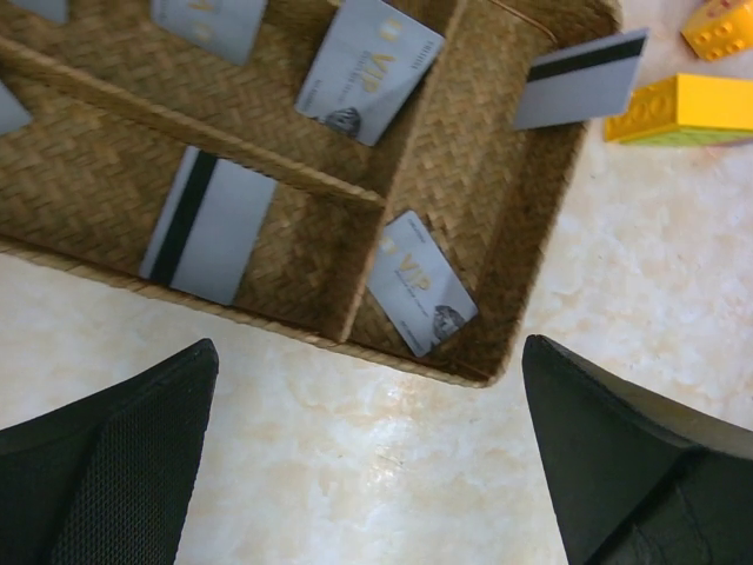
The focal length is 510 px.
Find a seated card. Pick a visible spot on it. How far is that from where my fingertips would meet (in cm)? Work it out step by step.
Where the fingertips would meet: pixel (373, 348), depth ≈ 14.9 cm
Seated card: pixel (380, 50), depth ≈ 27.0 cm
Forward = object depth - fingertip depth = 27.0 - 14.9 = 12.1 cm
Right of the fingertips ≈ 0.4 cm
Down from the fingertips ≈ -14.3 cm
Total distance = √(forward² + right² + down²) = √(12.1² + 0.4² + (-14.3)²) = 18.7 cm
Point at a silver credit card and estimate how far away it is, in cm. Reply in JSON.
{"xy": [217, 24], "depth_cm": 27.5}
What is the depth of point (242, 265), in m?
0.305
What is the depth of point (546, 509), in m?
0.394
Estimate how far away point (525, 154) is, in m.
0.355
